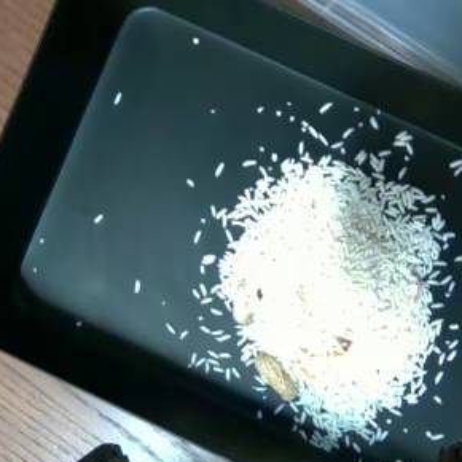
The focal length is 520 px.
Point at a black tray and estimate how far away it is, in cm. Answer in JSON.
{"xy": [96, 156], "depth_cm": 26.3}
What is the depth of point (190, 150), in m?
0.260
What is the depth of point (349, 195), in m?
0.256
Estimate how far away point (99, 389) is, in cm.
23.6
